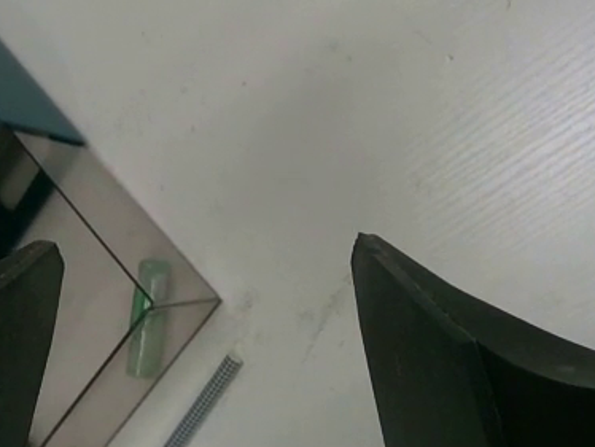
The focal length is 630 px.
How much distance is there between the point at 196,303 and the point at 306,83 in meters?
0.142

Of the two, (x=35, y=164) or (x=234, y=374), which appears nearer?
(x=234, y=374)

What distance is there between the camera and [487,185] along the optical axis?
0.318m

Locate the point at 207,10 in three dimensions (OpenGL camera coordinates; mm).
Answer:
(-59, 140, -401)

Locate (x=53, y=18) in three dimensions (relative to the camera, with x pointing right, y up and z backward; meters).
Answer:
(-0.192, 0.161, -0.467)

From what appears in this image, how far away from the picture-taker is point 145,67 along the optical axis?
421mm

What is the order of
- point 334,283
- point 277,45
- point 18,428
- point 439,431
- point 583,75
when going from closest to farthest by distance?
point 439,431 < point 18,428 < point 583,75 < point 334,283 < point 277,45

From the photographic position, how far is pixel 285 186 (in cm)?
36.6

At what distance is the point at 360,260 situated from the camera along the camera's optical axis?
147 millimetres

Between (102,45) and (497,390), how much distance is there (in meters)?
0.427

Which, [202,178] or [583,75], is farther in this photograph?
[202,178]

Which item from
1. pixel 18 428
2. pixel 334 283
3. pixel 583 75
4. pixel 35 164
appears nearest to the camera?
pixel 18 428

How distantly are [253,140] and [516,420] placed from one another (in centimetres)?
31.9

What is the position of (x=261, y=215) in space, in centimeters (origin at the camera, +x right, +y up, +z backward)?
(-2.2, 0.5, -37.1)

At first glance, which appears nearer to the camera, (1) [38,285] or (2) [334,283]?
(1) [38,285]

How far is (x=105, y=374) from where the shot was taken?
13.18 inches

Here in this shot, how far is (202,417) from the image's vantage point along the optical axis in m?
0.375

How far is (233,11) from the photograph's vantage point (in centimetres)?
39.3

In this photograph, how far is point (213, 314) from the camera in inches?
15.02

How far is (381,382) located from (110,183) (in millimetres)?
335

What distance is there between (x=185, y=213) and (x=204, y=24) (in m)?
0.125

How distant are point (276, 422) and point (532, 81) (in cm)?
22.3

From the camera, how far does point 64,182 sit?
0.443 m
